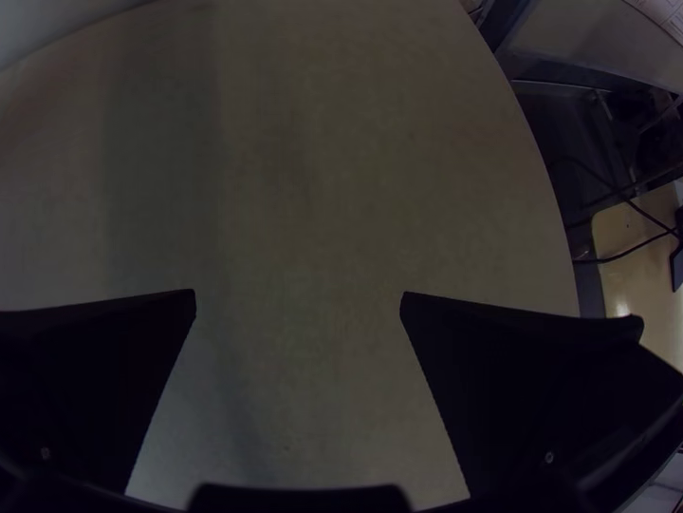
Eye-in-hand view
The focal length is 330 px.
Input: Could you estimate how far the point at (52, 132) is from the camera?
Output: 21.1 cm
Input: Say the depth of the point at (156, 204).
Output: 22.0 cm
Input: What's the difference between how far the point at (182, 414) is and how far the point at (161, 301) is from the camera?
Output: 12.2 cm
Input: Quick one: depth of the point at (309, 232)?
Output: 23.5 cm
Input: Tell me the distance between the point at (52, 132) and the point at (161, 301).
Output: 29.8 cm
